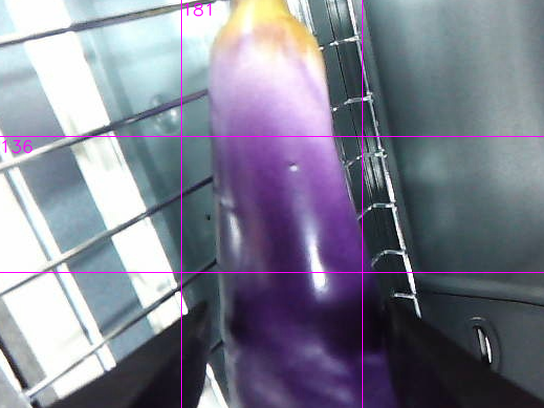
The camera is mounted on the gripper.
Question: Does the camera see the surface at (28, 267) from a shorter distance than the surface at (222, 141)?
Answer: No.

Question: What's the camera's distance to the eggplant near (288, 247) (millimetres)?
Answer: 106 mm.

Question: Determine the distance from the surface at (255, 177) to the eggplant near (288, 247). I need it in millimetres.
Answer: 17 mm.

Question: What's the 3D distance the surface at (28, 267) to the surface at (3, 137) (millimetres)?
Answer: 47 mm.

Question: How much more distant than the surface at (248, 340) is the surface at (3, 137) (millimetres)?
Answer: 53 mm.

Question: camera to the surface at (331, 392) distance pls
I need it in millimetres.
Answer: 107 mm.

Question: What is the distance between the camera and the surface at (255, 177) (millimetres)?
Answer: 107 mm.

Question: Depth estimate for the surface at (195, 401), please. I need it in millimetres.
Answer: 109 mm.

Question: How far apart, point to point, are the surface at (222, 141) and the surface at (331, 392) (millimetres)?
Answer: 63 mm.

